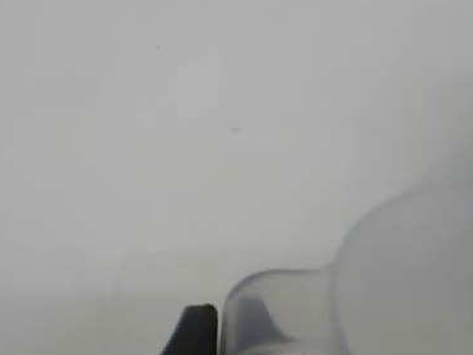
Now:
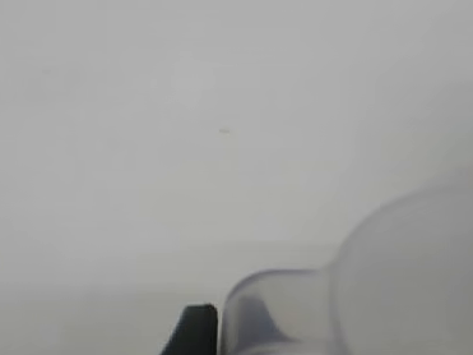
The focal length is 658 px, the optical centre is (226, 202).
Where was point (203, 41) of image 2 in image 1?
[211, 46]
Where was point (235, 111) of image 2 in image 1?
[245, 112]
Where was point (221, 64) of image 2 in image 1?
[229, 67]
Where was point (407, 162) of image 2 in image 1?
[407, 155]
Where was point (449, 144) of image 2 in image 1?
[446, 137]
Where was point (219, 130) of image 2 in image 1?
[231, 130]
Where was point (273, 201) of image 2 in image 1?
[284, 194]
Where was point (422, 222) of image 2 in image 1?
[423, 210]
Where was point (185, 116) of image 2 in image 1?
[198, 118]
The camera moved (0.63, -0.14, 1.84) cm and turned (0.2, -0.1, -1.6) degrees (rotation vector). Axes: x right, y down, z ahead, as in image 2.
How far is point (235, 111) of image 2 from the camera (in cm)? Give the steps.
Same point in image 1: (245, 112)
Lens distortion: small
Without the rotation = (245, 112) rotated by (-0.2, 0.1, 1.6) degrees = (249, 115)
Shift in x = 249 − 235 = 14 px
Pixels from centre = 249 − 226 = 23 px
Depth = (focal length × move right − pixels from centre × move ahead) ÷ shift = (658 × 0.63 − 23 × 1.84) ÷ 14 = (414.54 − 42.32) ÷ 14 = 372.22 ÷ 14 = 26.6 cm
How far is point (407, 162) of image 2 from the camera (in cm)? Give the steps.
Same point in image 1: (407, 155)
Lens distortion: small
Without the rotation = (407, 155) rotated by (-0.2, 0.1, 1.6) degrees = (409, 162)
Shift in x = 409 − 407 = 2 px, too small to triangulate
Depth by eye ≈ 25.2 cm
